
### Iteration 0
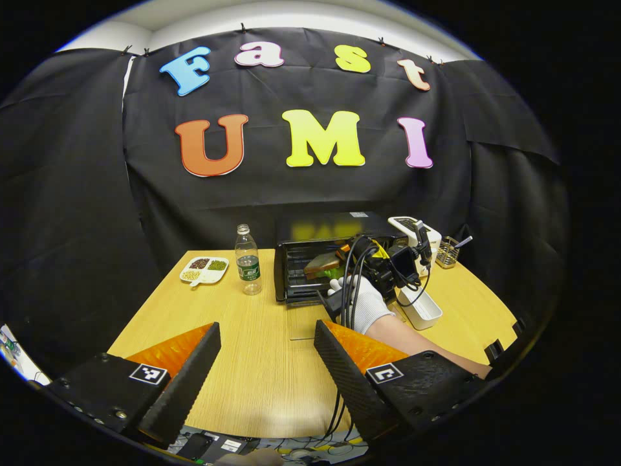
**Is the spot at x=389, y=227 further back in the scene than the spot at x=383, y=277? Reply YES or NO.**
YES

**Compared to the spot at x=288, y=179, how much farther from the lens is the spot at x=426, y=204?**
~14.1 cm

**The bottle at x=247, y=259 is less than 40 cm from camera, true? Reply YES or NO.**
NO

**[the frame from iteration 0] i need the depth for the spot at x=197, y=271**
~57.1 cm

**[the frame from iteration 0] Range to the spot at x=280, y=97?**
~68.6 cm


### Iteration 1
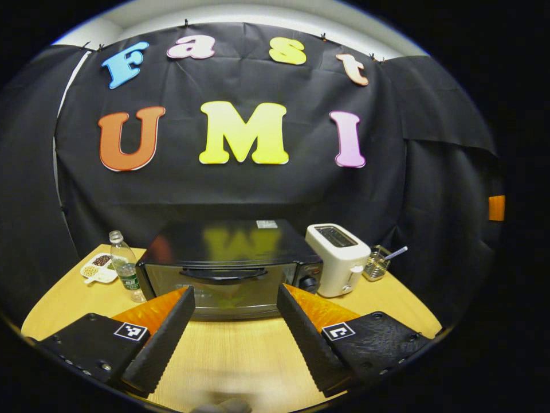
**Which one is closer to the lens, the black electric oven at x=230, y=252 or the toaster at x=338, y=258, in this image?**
the black electric oven

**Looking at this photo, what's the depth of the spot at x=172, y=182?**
~58.0 cm

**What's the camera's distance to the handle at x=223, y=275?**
~24.3 cm


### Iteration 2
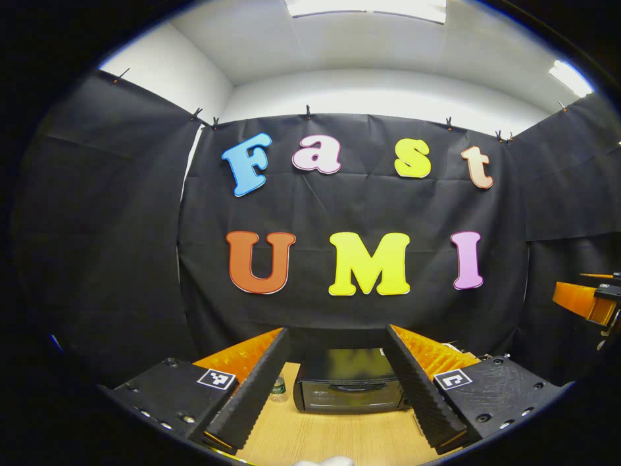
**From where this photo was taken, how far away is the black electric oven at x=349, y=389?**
~33.7 cm

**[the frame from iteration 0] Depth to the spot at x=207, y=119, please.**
~64.3 cm

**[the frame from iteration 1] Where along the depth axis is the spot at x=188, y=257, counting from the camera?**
~25.9 cm

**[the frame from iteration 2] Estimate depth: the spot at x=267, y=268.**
~84.1 cm

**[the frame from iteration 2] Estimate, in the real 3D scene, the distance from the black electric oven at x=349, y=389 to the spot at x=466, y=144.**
~129.4 cm

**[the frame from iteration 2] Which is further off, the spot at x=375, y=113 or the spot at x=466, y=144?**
the spot at x=375, y=113

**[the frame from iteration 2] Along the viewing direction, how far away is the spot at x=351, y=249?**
~83.1 cm

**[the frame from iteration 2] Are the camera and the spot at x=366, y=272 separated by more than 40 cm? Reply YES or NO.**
YES

